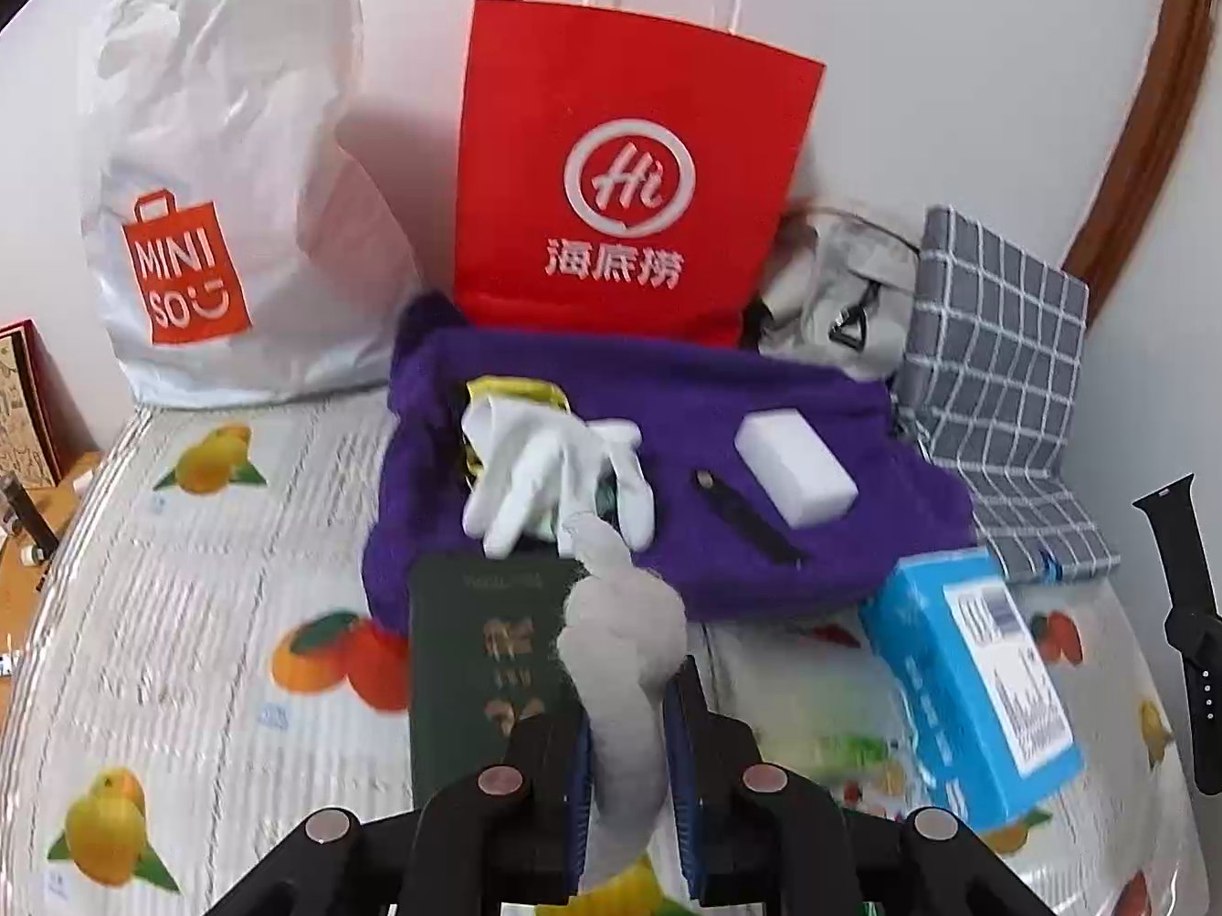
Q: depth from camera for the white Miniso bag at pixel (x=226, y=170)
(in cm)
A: It's roughly 18.5 centimeters from the lens.
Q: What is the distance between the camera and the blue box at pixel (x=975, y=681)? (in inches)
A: Somewhere near 9.6 inches.
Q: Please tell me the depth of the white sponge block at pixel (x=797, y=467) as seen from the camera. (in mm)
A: That's 348 millimeters.
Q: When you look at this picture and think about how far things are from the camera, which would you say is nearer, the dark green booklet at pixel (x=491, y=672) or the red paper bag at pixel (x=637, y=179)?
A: The dark green booklet.
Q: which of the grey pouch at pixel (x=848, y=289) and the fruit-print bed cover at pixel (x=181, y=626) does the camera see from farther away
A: The grey pouch lies farther out.
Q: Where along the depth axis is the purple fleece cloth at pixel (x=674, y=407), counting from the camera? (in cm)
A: About 41.0 centimeters.
